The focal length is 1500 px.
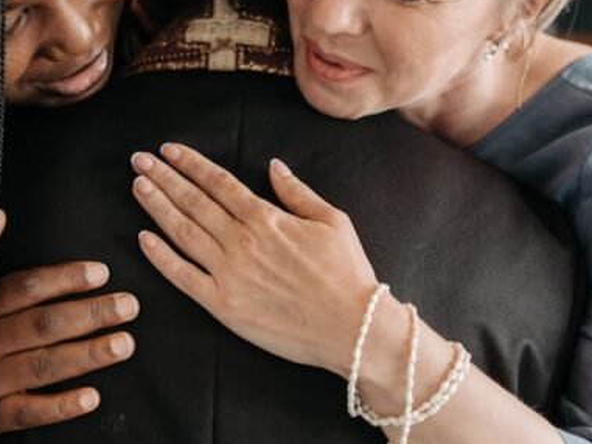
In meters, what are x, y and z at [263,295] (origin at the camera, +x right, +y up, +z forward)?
(-0.02, -0.05, 0.97)

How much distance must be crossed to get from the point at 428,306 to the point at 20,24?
1.11 ft

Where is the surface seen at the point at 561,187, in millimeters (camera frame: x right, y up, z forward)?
(201, 28, 1170)

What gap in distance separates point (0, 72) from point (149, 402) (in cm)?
24

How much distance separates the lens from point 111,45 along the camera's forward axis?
1.08m

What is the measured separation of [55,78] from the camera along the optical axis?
1.04 metres

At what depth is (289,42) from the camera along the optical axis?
1.09 m

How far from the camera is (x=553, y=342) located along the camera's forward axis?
108 cm

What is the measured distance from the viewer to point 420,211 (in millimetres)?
1011

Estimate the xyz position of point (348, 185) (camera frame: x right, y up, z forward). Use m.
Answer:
(0.03, 0.02, 1.01)

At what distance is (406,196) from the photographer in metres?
1.01

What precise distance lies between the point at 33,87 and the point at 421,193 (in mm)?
281

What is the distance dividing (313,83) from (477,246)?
15 centimetres

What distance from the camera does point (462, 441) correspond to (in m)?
0.99

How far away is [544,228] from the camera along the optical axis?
1.09m

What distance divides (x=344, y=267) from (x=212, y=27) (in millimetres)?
213

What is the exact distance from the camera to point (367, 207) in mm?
1008

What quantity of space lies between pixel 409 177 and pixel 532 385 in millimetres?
180
